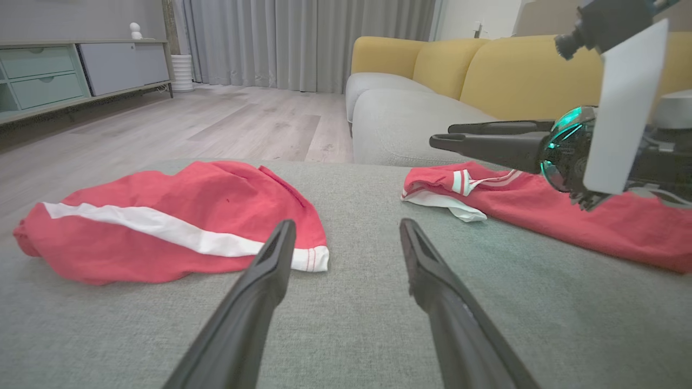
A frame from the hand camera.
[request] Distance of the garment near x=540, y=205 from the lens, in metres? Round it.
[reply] I'd estimate 0.30 metres.
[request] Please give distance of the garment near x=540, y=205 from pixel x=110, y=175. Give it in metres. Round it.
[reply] About 1.48 metres, straight-line.
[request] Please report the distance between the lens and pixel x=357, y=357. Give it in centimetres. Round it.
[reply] 17 centimetres, roughly.
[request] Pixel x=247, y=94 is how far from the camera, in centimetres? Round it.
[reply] 291 centimetres from the camera.
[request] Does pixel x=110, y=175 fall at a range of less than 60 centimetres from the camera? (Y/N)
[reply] N
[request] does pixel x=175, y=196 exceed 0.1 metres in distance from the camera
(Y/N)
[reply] Y
